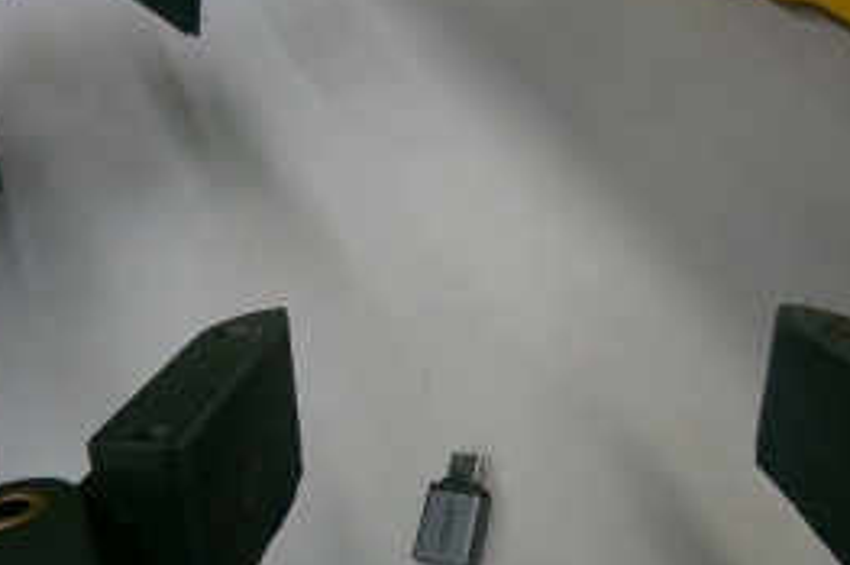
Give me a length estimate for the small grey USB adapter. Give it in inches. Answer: That's around 1.0in.
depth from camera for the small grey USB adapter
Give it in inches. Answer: Somewhere near 6.2in.
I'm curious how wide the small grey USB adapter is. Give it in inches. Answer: Looks like 0.6in.
